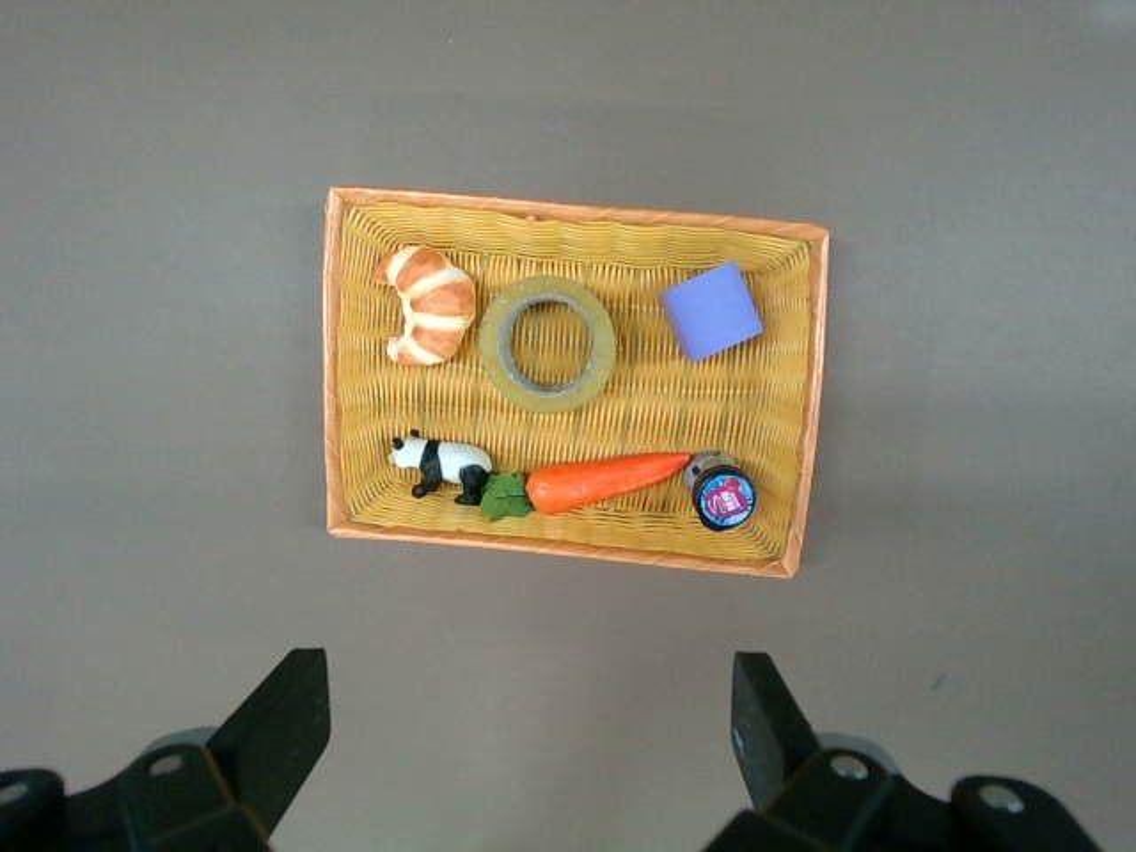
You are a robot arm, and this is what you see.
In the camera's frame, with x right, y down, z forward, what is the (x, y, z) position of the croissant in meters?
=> (-0.109, -0.108, 0.560)
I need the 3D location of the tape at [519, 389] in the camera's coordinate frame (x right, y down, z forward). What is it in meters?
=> (-0.045, -0.037, 0.574)
